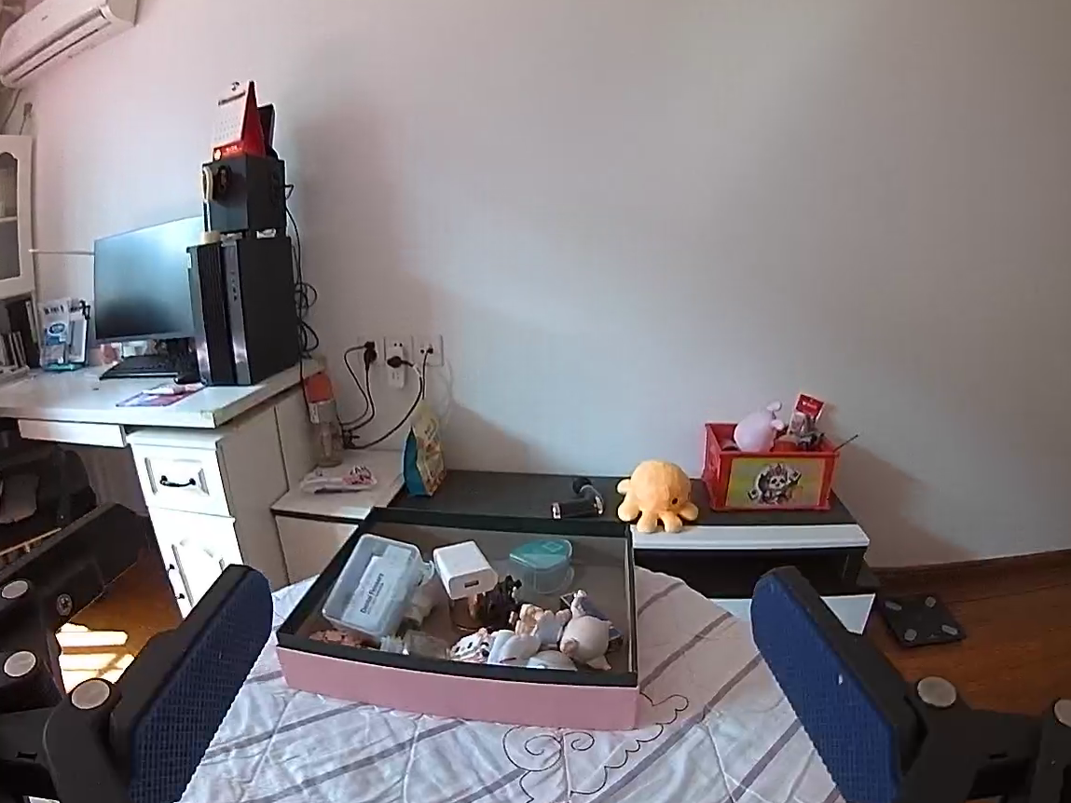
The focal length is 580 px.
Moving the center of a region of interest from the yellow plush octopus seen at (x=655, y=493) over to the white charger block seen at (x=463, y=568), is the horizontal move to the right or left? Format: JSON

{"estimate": "left"}

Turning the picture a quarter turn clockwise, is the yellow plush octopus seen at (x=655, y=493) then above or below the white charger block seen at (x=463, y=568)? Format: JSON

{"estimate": "below"}

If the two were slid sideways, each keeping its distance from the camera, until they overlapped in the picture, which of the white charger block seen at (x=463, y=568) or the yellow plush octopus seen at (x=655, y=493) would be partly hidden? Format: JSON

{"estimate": "the yellow plush octopus"}

